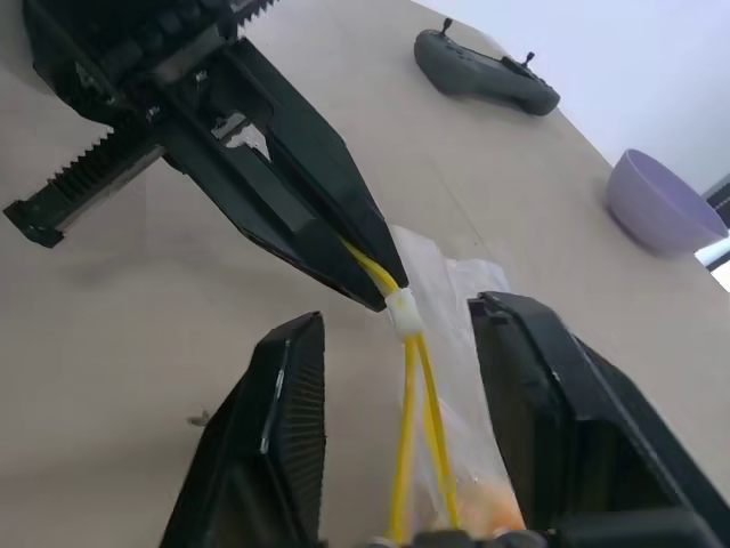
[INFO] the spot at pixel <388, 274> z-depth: 11.4 cm.
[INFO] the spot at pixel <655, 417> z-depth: 6.1 cm.
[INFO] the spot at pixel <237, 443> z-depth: 6.1 cm.
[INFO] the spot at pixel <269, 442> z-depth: 6.1 cm.
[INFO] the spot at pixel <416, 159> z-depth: 33.1 cm.
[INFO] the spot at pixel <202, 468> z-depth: 6.1 cm.
